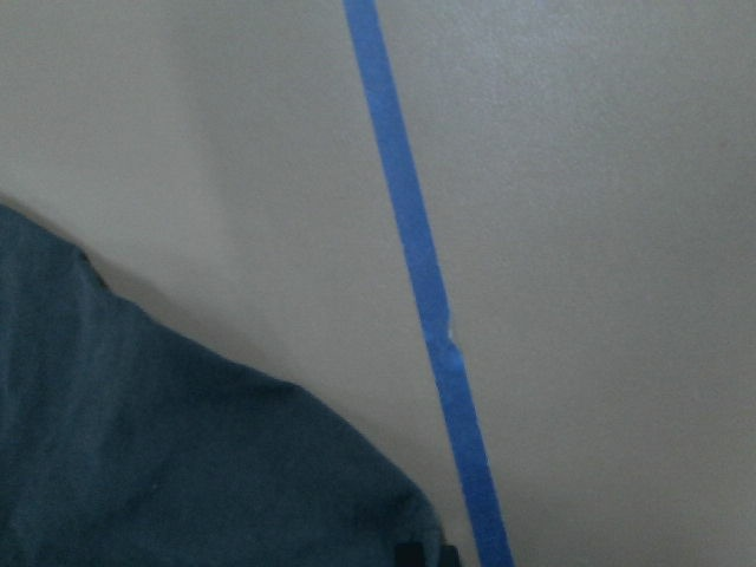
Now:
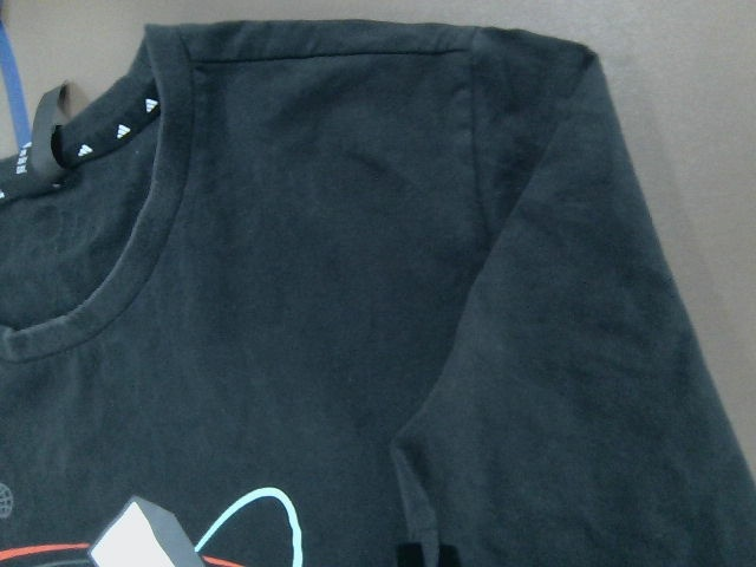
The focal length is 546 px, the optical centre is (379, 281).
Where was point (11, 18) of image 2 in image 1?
out of view
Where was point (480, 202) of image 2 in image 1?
out of view
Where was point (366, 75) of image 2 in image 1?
out of view
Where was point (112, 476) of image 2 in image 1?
out of view
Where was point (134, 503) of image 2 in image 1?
out of view
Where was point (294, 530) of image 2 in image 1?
out of view
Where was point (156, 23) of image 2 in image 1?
out of view
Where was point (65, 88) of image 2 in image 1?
out of view
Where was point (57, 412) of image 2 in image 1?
out of view
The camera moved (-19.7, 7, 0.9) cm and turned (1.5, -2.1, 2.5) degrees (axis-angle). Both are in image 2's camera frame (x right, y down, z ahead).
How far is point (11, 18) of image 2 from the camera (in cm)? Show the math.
Same point in image 1: out of view, so can't triangulate
Depth by eye ≈ 27.6 cm
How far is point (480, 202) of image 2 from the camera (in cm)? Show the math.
Same point in image 1: out of view, so can't triangulate
Depth by eye ≈ 20.8 cm
